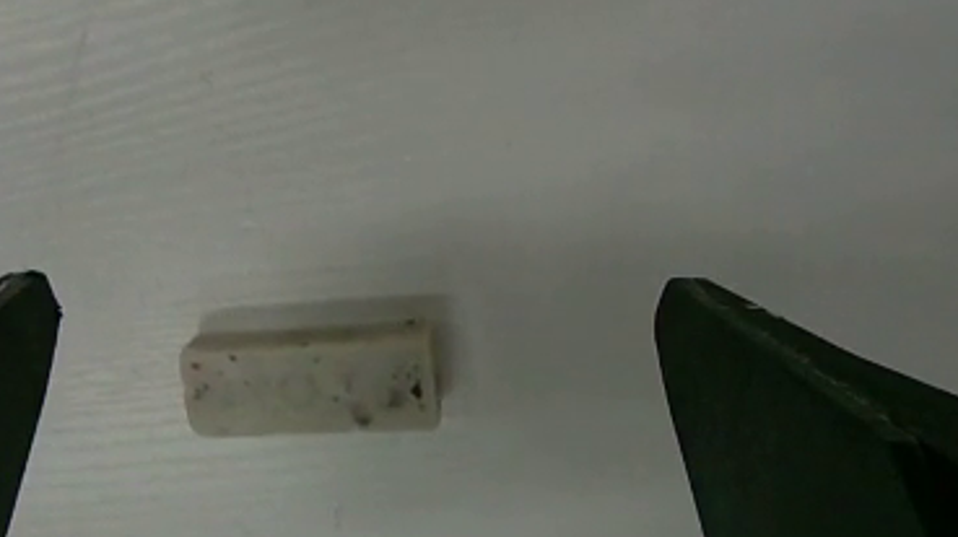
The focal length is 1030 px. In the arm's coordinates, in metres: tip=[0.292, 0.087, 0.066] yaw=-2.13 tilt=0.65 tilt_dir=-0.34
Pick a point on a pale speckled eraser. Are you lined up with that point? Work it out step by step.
Pale speckled eraser: at (367, 380)
Spot straight below the gripper: (403, 191)
Offset right in the picture ≈ -0.006 m
Offset up in the picture ≈ -0.038 m
Picture right, in the arm's axes = (cos(yaw), sin(yaw)) = (cos(-2.13), sin(-2.13)) = (-0.531, -0.848)
Picture up, in the arm's axes = (-sin(yaw), cos(yaw)) = (0.848, -0.531)
Move = offset right * picture right + offset up * picture up = -0.006 * (-0.531, -0.848) + (-0.038) * (0.848, -0.531) = (-0.029, 0.025) m
Goal = tip + move = (0.292, 0.087) + (-0.029, 0.025) = (0.263, 0.112) m
Distance to move = sqrt((-0.029)^2 + 0.025^2) = 0.038 m
Lined up (within 0.02 m)? 0.038 >= 0.02, so no
